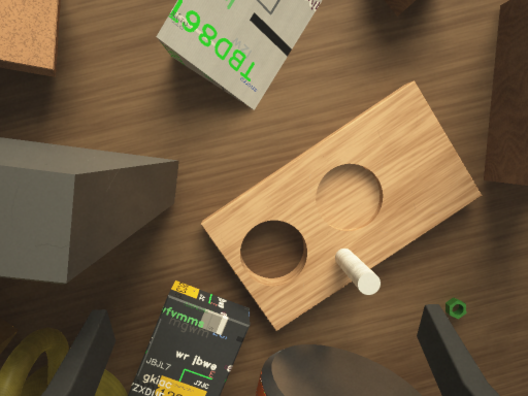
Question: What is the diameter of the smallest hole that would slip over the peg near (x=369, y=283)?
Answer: 0.010 meters

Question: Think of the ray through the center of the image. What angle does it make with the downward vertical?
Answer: 7 degrees

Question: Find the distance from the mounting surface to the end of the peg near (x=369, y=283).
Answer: 0.042 meters

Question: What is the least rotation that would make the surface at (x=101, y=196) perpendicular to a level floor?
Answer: 0 degrees

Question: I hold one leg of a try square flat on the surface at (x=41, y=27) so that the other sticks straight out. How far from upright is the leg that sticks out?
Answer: 23 degrees

